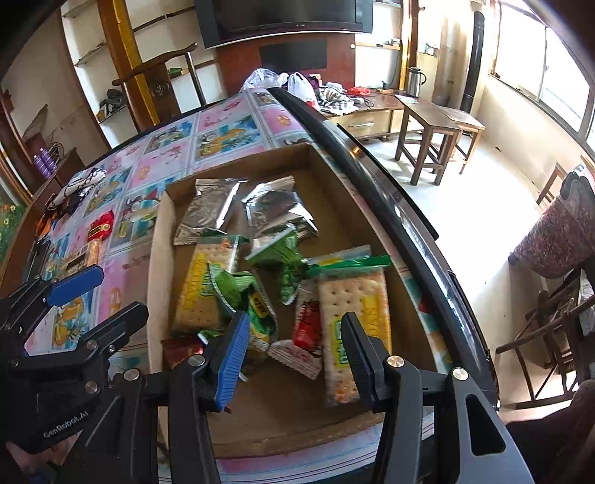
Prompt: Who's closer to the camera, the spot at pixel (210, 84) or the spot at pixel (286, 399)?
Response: The spot at pixel (286, 399).

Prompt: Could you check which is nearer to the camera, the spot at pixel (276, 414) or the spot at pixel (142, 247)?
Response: The spot at pixel (276, 414).

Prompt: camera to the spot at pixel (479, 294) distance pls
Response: About 888mm.

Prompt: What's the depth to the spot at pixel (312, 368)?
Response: About 148mm.

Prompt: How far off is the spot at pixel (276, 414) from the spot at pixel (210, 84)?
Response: About 1780mm.

